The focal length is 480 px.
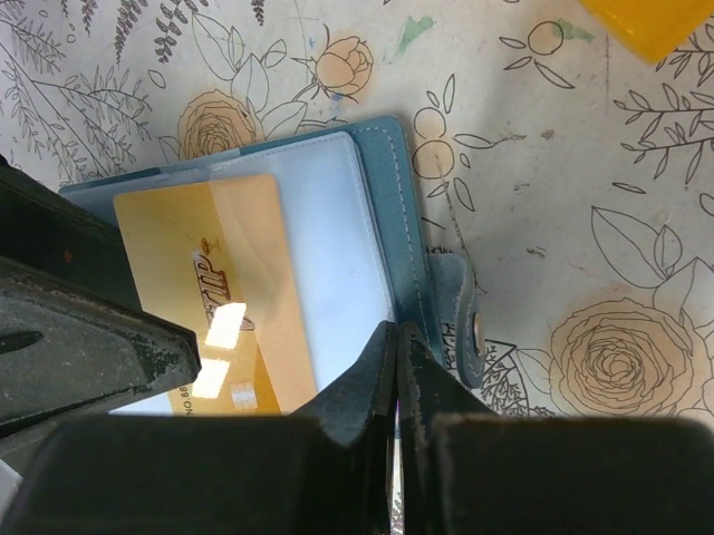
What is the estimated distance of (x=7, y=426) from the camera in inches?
4.85

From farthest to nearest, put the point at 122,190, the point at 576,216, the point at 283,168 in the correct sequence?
the point at 122,190
the point at 283,168
the point at 576,216

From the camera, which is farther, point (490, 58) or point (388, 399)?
point (490, 58)

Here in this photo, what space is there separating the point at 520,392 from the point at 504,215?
0.177 feet

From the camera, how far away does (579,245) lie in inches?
4.86

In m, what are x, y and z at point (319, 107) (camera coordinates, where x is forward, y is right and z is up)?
(0.151, -0.011, 0.049)

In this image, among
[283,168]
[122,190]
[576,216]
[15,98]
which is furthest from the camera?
[15,98]

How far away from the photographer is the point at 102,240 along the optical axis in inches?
6.56

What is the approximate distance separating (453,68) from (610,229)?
0.060 m

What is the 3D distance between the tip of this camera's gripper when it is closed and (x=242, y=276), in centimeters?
5.5

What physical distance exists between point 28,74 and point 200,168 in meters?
0.108

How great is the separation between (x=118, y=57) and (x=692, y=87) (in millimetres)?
188

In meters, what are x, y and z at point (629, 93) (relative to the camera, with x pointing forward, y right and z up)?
(0.110, 0.065, 0.042)

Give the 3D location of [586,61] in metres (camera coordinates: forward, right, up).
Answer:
(0.113, 0.056, 0.050)

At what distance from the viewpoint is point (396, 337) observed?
12.6 centimetres

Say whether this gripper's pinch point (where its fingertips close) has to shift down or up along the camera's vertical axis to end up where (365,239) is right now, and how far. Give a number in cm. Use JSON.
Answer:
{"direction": "up", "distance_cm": 2.8}

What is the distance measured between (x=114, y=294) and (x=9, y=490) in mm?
235

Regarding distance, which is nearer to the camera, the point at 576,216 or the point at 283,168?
the point at 576,216

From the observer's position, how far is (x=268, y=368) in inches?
6.74

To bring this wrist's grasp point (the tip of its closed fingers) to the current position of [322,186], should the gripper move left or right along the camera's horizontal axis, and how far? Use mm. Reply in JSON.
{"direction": "left", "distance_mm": 23}

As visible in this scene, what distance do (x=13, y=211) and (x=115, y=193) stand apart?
0.030 m

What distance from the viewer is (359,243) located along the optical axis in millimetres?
145

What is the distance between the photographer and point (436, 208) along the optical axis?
14.1 centimetres

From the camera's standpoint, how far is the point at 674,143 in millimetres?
108

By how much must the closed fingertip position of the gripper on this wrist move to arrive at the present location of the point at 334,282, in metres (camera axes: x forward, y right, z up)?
(0.005, -0.020, 0.015)

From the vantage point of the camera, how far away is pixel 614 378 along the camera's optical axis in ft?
0.416
